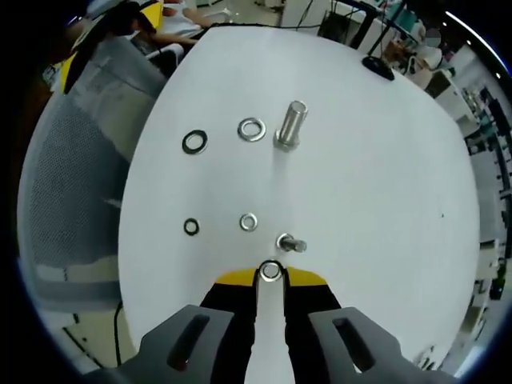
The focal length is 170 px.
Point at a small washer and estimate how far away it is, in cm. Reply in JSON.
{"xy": [251, 120], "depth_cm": 20.3}
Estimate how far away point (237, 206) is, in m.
0.180
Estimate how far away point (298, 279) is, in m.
0.086
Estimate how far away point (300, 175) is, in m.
0.192
